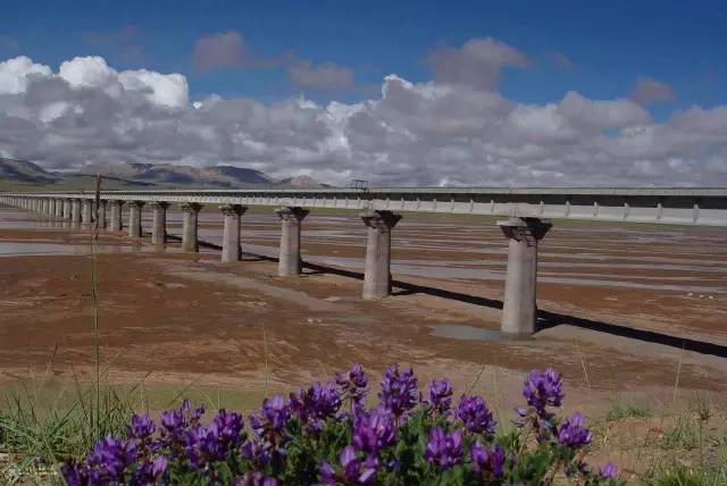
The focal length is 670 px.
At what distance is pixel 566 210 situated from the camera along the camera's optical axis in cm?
2445

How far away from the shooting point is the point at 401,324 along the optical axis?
27.1 meters

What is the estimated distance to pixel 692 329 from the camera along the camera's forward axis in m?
28.0

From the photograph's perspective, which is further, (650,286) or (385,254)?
(650,286)

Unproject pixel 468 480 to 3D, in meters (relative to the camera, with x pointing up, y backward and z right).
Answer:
(-0.98, -2.76, 0.43)

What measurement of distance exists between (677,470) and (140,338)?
19999mm

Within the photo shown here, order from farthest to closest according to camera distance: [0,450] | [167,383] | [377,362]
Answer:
[377,362] → [167,383] → [0,450]

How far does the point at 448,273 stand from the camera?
46.1m

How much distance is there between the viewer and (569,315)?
3039 centimetres

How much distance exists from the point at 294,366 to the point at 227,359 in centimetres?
198

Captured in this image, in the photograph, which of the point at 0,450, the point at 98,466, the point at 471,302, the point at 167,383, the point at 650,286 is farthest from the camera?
the point at 650,286

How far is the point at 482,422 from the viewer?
11.1 feet

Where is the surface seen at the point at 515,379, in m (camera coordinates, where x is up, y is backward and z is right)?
(-3.83, -18.67, 4.24)

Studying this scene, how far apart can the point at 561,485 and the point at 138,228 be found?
74.0 m

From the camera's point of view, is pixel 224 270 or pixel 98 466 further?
pixel 224 270

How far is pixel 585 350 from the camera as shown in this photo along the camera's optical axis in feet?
76.3

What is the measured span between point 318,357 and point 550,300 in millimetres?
18292

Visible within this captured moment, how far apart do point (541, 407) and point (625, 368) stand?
761 inches

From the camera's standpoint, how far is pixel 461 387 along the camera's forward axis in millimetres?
17234

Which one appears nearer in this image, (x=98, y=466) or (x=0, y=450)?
(x=98, y=466)

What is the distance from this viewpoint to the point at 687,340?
2575 cm

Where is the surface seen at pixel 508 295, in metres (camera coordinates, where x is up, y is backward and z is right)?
(-2.03, -25.70, 5.58)

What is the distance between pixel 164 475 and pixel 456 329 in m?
23.7
